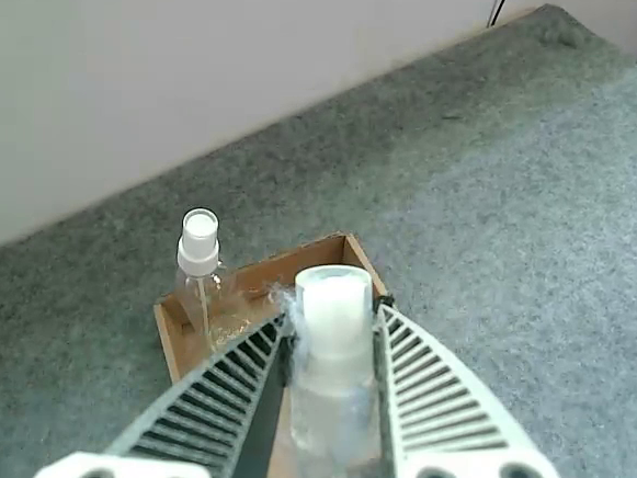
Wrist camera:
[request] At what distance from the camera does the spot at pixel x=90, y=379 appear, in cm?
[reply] Around 35.4 cm.
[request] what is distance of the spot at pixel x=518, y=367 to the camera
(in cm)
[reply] Close to 35.3 cm.
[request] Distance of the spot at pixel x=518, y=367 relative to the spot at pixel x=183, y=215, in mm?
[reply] About 299 mm apart.
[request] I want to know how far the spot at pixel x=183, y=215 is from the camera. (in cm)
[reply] About 44.2 cm.
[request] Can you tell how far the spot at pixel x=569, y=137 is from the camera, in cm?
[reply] Approximately 49.0 cm.
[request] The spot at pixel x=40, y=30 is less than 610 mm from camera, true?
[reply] Yep.
